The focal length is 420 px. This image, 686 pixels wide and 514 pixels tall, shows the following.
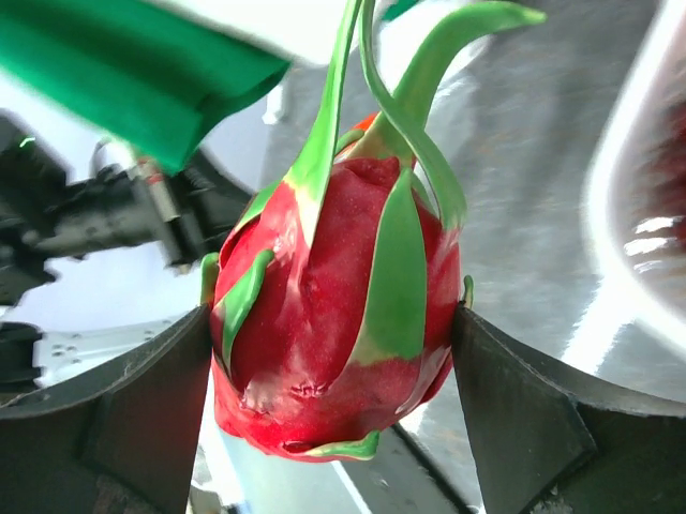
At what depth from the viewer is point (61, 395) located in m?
0.08

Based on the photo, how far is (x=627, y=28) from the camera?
0.928ft

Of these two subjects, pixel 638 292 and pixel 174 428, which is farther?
pixel 638 292

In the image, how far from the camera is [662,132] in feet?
0.67

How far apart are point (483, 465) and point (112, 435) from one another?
9.4cm

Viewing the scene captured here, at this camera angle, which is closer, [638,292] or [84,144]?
[638,292]

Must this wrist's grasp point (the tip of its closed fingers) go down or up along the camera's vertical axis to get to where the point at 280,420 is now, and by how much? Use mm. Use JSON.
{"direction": "down", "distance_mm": 25}

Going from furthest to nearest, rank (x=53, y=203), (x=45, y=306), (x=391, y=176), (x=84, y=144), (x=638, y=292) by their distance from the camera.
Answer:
(x=45, y=306), (x=84, y=144), (x=53, y=203), (x=638, y=292), (x=391, y=176)

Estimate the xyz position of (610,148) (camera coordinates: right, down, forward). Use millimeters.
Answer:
(138, -56, 212)

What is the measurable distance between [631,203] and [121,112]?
25.4 cm

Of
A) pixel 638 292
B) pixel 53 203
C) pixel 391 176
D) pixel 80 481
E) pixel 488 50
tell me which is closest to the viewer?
pixel 80 481

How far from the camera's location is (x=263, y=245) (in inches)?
4.83

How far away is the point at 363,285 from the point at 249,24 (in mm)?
173

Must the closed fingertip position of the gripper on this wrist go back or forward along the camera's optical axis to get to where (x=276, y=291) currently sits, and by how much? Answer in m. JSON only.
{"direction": "back", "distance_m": 0.031}

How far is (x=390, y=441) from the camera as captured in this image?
47.5 centimetres

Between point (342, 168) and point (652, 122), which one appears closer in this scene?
point (342, 168)

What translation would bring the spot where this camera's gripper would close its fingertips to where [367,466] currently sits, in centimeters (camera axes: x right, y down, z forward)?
(3.4, 23.3, 35.9)

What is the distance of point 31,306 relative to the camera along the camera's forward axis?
74.2 centimetres

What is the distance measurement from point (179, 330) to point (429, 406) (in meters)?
0.36

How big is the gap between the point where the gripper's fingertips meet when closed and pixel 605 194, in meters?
0.16

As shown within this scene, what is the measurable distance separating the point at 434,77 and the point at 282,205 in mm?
64

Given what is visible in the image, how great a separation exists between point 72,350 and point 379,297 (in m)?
0.55

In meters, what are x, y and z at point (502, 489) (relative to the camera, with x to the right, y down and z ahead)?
(0.040, 0.057, 0.102)

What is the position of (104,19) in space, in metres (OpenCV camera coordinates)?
(-0.110, -0.111, 0.192)

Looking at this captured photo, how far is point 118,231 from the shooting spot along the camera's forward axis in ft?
1.05

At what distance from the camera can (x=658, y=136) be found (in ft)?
0.68

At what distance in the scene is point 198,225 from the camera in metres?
0.32
